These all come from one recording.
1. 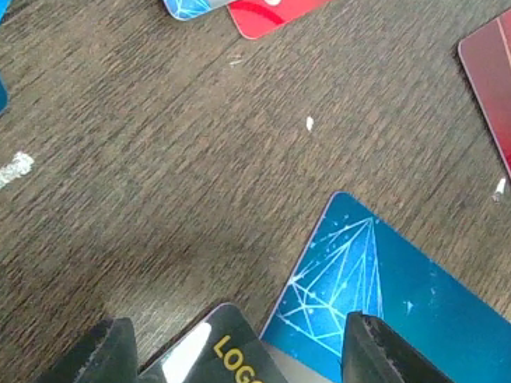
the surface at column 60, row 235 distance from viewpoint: 3.7 in
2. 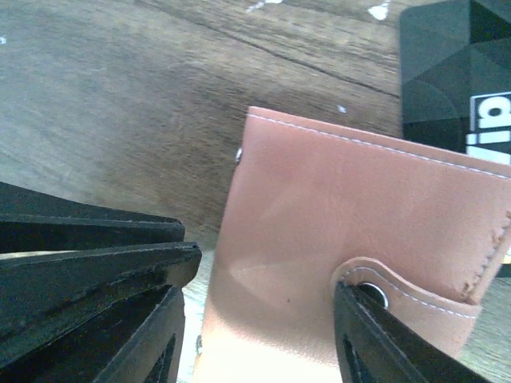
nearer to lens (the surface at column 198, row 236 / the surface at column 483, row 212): The surface at column 483, row 212
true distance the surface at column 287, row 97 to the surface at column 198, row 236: 2.4 in
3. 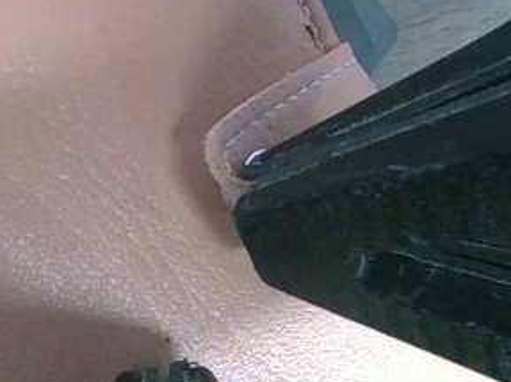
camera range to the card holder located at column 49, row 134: 3.3 in
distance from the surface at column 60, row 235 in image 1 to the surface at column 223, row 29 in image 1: 2.0 in
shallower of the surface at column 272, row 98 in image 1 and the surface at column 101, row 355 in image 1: The surface at column 101, row 355 in image 1
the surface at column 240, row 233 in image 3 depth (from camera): 3.5 in
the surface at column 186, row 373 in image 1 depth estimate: 4.2 in
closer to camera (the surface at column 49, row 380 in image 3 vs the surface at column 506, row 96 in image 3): The surface at column 506, row 96 in image 3
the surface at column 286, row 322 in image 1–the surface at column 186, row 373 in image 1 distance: 0.9 in
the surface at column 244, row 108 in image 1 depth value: 4.4 in
